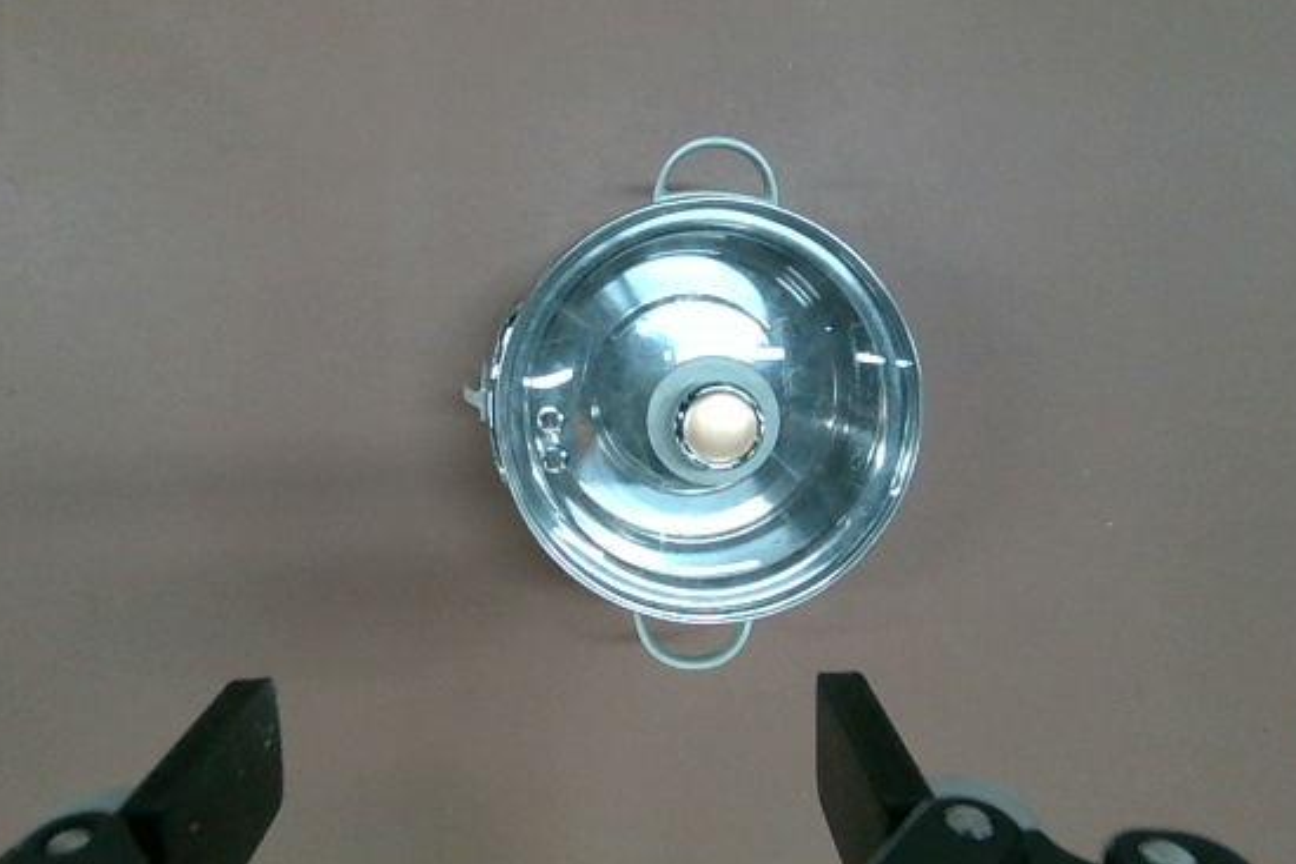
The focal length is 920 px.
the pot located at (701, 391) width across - 25.4 centimeters
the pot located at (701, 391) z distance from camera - 47.7 centimeters
